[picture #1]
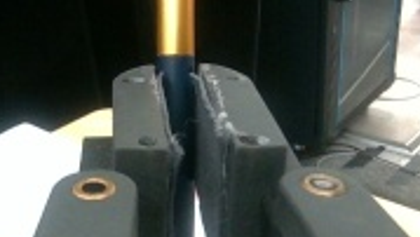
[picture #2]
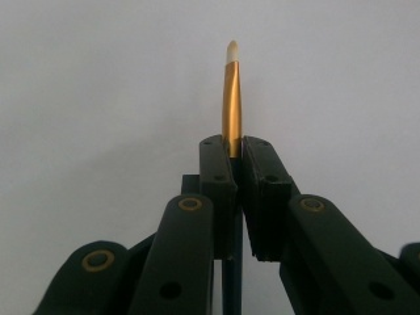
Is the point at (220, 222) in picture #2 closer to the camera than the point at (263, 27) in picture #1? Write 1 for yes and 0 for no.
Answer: 1
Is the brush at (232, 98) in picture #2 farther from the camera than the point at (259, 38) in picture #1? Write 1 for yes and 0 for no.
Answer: 0
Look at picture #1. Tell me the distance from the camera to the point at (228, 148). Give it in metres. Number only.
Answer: 0.08
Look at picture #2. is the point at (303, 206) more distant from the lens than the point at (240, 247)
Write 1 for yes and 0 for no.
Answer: 0
